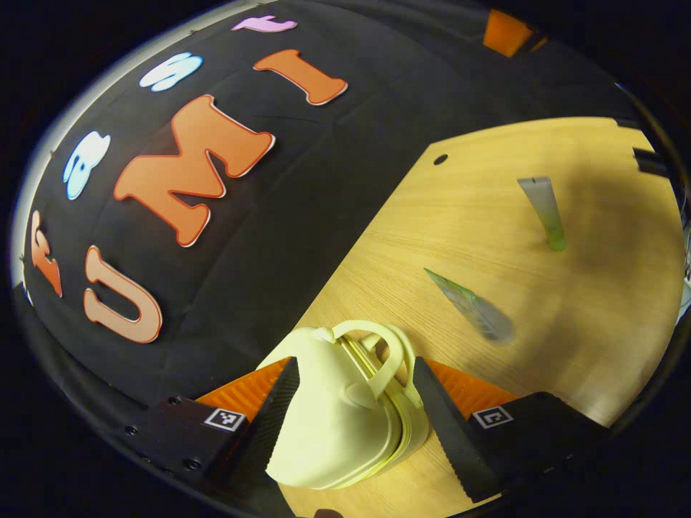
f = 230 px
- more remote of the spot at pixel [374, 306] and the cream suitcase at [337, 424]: the spot at pixel [374, 306]
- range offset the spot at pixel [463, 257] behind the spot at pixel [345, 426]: 5.6in
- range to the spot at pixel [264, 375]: 4.4in
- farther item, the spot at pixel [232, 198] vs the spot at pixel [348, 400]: the spot at pixel [232, 198]
